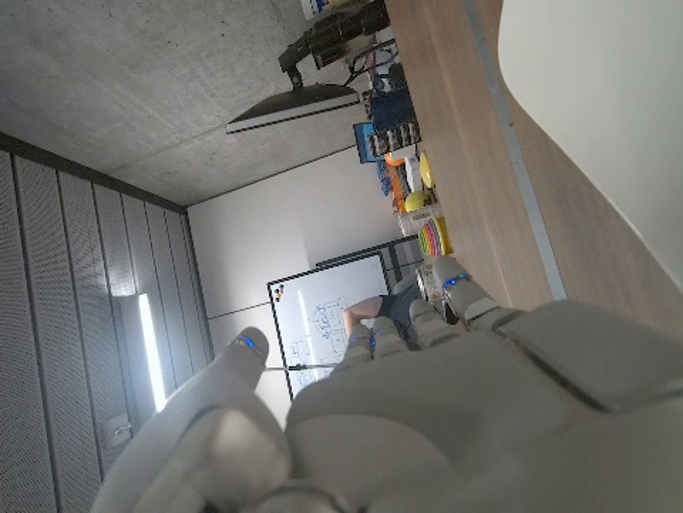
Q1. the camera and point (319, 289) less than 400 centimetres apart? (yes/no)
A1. yes

